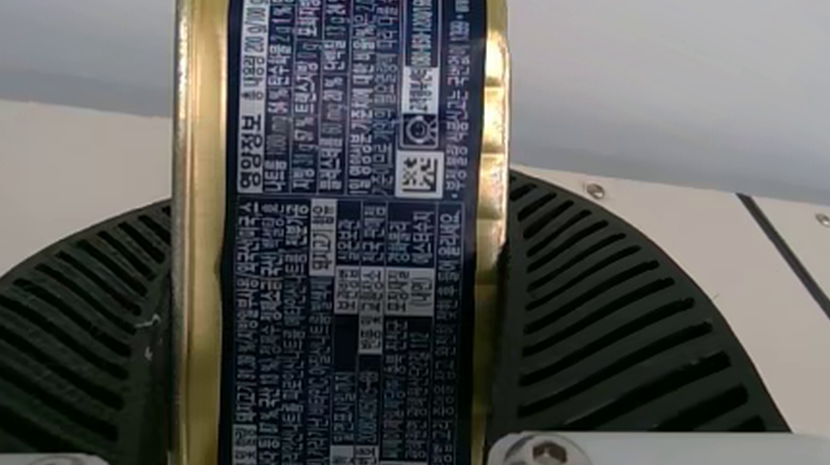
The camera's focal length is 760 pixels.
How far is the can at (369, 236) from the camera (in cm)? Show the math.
True span ≈ 4.6 cm
Edge pixels: (174, 233), (502, 239)
Span in the image = √((502 - 174)² + (239 - 233)²) = 328 px
Depth = focal length · true span / span in the image = 760 · 4.6 / 328 = 10.7 cm
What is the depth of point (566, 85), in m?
0.539
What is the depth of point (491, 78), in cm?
10.6
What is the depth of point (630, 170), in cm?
61.5
